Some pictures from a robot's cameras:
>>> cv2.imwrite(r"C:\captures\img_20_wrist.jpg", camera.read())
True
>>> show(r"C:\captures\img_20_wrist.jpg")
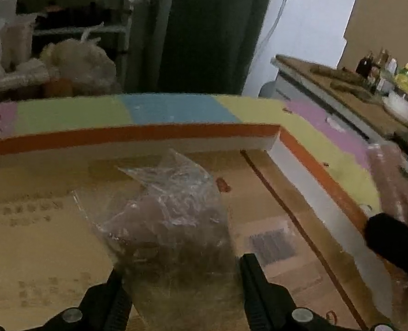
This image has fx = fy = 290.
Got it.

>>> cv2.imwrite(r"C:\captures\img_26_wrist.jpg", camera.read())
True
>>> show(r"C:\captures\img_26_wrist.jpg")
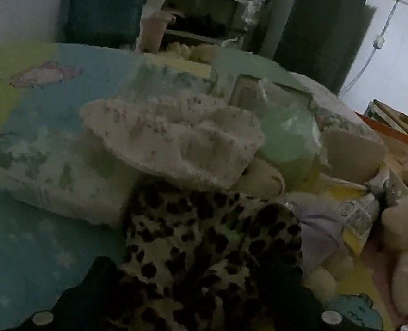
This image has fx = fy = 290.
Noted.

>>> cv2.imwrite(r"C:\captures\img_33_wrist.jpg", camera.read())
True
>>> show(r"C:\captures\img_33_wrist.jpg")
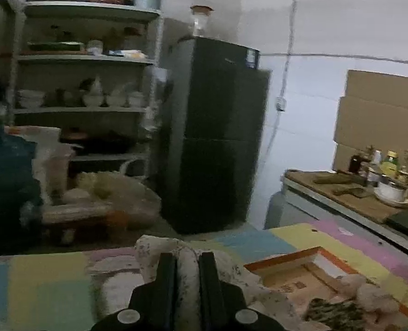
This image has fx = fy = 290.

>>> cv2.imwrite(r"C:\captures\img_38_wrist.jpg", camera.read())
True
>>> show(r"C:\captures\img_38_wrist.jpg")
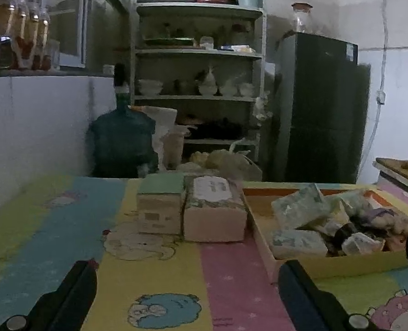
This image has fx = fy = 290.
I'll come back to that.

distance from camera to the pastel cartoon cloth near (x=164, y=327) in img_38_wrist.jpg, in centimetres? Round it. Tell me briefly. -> The camera is 24 cm from the pastel cartoon cloth near (x=164, y=327) in img_38_wrist.jpg.
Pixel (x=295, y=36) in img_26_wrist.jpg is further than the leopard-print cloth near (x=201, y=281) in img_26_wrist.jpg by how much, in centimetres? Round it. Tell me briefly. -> It's 166 cm farther away.
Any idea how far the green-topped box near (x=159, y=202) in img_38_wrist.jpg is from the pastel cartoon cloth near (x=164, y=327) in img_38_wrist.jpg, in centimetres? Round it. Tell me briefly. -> Estimated: 19 cm.
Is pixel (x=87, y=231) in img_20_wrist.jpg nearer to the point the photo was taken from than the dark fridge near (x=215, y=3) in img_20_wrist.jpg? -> yep
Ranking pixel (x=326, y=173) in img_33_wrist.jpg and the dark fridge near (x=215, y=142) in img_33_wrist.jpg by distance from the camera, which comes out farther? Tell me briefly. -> The dark fridge near (x=215, y=142) in img_33_wrist.jpg is farther.
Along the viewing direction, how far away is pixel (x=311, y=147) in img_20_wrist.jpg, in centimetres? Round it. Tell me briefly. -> 34 cm from the camera.
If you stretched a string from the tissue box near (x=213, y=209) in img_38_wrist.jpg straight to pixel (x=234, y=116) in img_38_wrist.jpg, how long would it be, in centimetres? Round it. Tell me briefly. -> Just about 207 cm.
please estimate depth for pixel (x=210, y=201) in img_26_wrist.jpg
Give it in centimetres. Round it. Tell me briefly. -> Depth: 13 cm.
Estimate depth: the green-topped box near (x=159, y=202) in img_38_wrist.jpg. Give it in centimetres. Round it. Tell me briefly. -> That's 39 cm.
